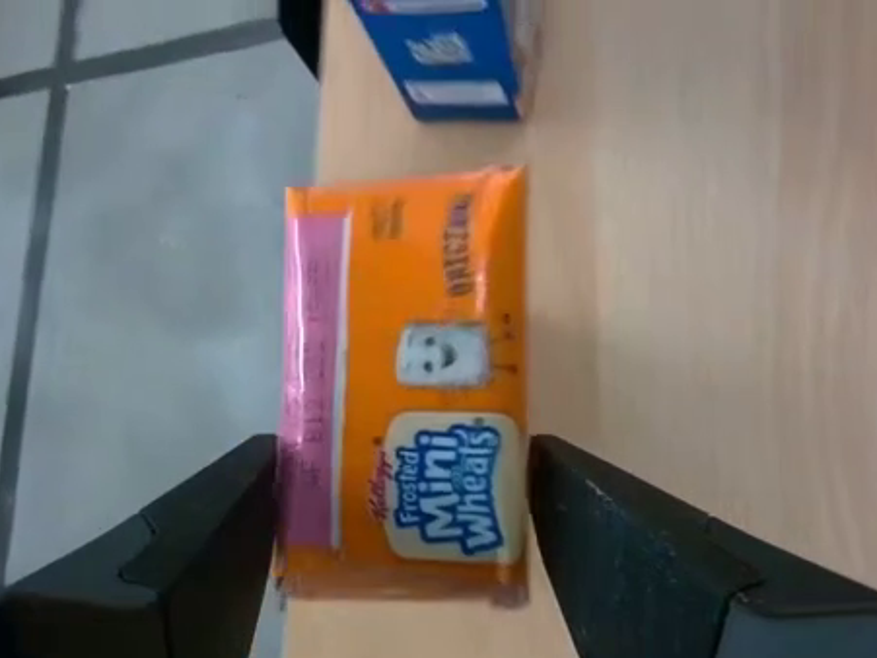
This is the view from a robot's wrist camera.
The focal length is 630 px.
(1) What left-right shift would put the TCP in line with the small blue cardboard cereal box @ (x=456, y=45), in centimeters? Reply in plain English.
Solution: The off-center distance of the small blue cardboard cereal box @ (x=456, y=45) from the gripper centerline is 2.0 centimeters to the right.
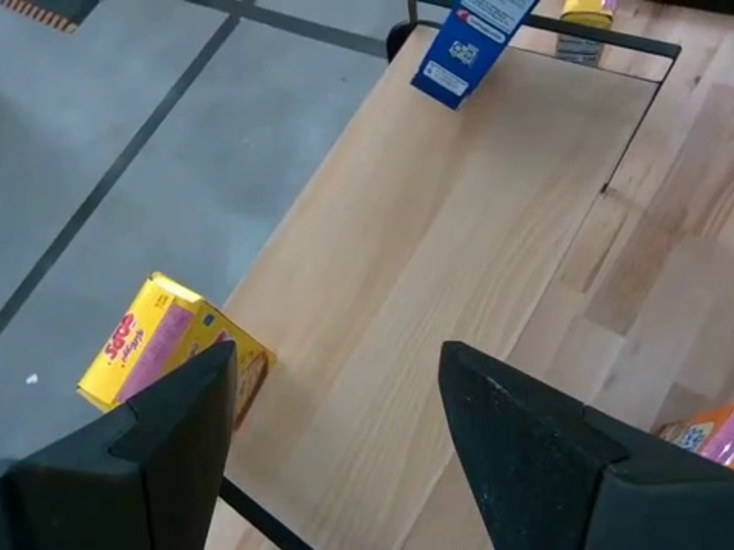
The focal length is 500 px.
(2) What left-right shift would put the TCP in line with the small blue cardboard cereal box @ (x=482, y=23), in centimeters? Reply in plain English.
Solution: The off-center distance of the small blue cardboard cereal box @ (x=482, y=23) from the gripper centerline is 11.3 centimeters to the right.
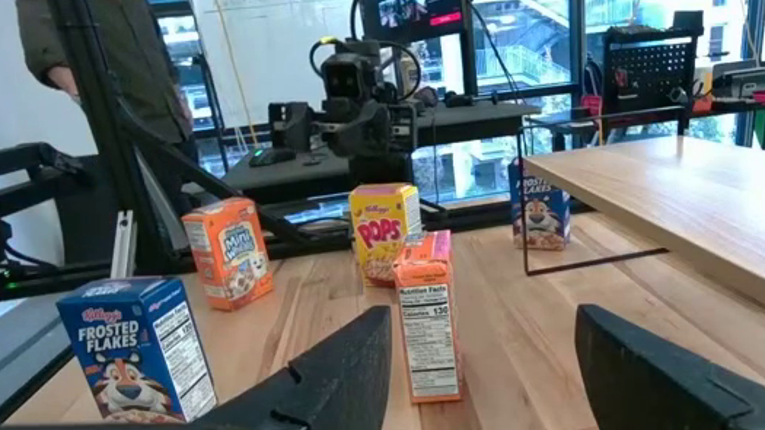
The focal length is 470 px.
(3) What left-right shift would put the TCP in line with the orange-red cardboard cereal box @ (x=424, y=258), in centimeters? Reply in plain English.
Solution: The off-center distance of the orange-red cardboard cereal box @ (x=424, y=258) from the gripper centerline is 2.5 centimeters to the left.
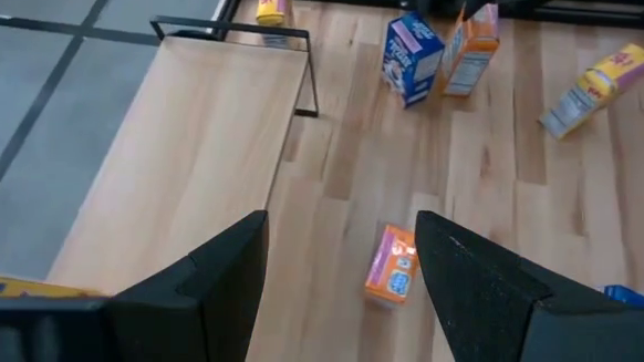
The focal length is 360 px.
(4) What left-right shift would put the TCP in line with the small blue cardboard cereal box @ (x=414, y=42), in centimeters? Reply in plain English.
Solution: The off-center distance of the small blue cardboard cereal box @ (x=414, y=42) from the gripper centerline is 11.8 centimeters to the right.
